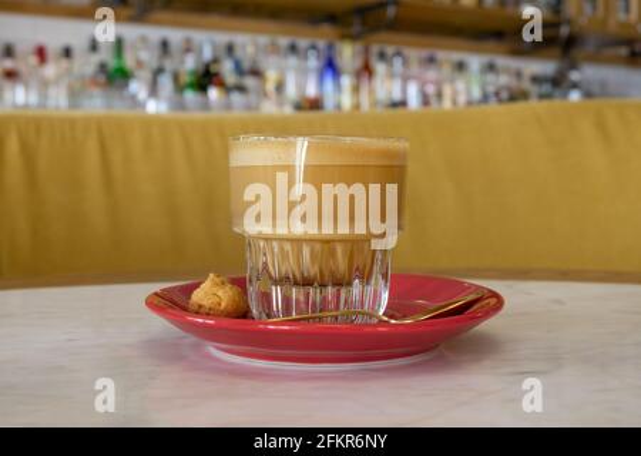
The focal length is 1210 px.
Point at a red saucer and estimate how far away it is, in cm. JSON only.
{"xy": [334, 334], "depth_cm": 48.1}
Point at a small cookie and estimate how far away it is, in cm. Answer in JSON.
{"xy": [218, 298], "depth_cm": 54.9}
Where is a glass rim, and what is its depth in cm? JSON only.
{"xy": [319, 138], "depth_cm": 56.5}
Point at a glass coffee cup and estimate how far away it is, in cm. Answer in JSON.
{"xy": [316, 221], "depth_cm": 56.1}
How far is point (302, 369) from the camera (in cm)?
49.9
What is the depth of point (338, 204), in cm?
56.4
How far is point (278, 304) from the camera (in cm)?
59.5
